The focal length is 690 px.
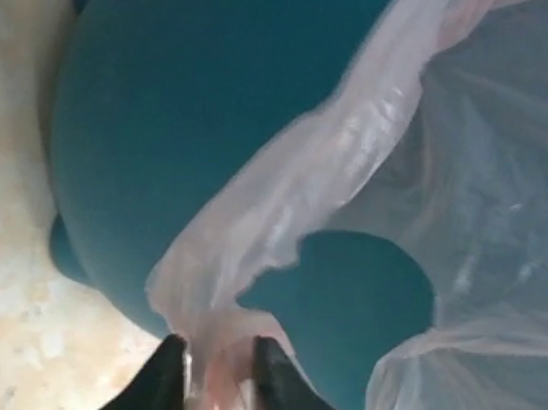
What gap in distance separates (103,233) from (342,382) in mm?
113

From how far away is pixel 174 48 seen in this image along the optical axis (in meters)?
0.220

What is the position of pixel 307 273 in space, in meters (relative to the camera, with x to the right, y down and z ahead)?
(0.008, 0.018, 0.178)

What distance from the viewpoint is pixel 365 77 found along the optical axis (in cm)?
15.5

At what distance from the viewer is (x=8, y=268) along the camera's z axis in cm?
28.8

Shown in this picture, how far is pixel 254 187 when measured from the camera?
15.0 centimetres

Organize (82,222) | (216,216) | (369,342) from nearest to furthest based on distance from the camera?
(216,216) → (369,342) → (82,222)

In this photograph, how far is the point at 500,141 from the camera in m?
0.157

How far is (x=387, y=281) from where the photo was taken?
0.167 m

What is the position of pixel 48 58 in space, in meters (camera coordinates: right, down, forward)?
(-0.096, -0.062, 0.293)

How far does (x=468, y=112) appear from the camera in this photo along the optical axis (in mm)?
161

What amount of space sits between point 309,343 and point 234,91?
74 millimetres

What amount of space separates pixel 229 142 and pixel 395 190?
0.053m

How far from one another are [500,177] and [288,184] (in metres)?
0.047

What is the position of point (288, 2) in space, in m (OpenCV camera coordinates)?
(0.003, -0.056, 0.197)

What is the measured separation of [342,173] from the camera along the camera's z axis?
15.8 centimetres

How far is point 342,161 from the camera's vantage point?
6.18 inches

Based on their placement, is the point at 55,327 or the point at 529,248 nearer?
the point at 529,248

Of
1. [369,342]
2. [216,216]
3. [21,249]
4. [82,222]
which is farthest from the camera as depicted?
[21,249]

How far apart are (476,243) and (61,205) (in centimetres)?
18.0

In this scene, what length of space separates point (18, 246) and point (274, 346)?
0.195 meters

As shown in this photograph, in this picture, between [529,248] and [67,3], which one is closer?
[529,248]
